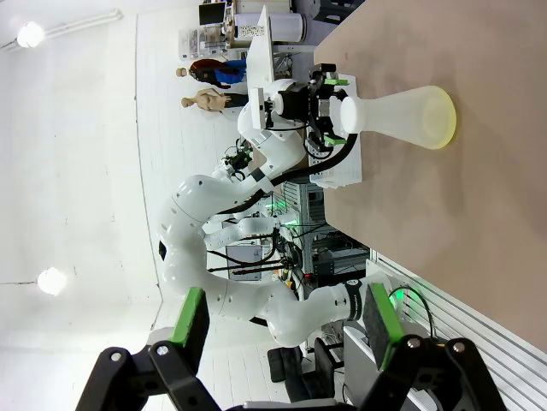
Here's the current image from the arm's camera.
the spot at (91, 259) depth estimate = 14 ft
far object the spot at (112, 321) vs the spot at (373, 43) = The spot at (112, 321)
range to the spot at (102, 89) = 13 ft
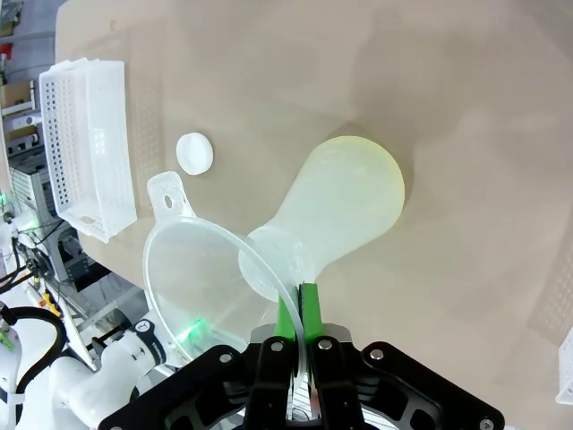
the spot at (351, 78) depth estimate = 1 ft
far object the spot at (473, 49) vs the spot at (140, 84) = The spot at (140, 84)
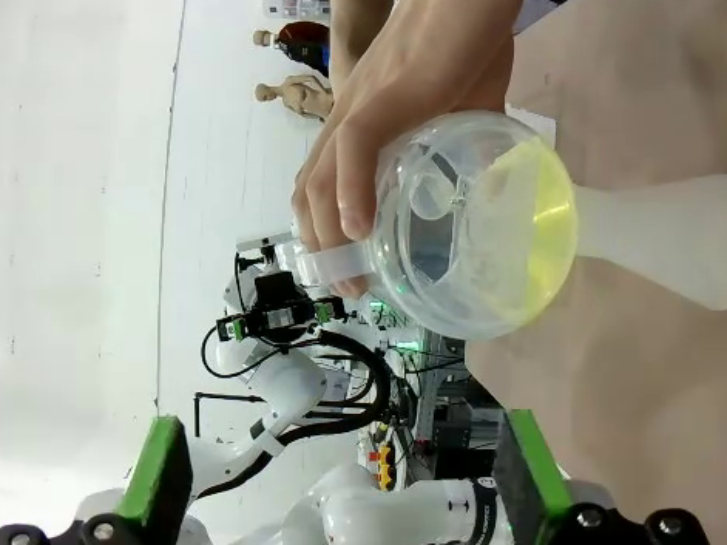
the spot at (79, 408) depth estimate = 15 ft
far object the spot at (81, 433) vs the spot at (2, 482) = The spot at (81, 433)
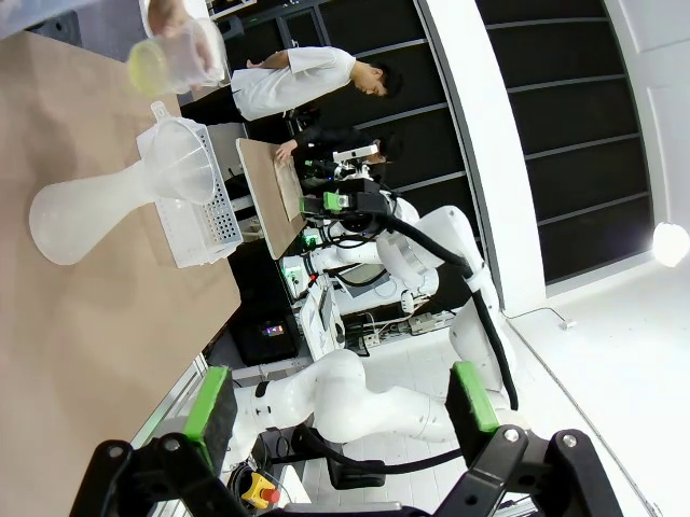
the spot at (314, 383) depth estimate = 3 ft
far object the spot at (431, 435) vs the spot at (615, 308) = The spot at (615, 308)
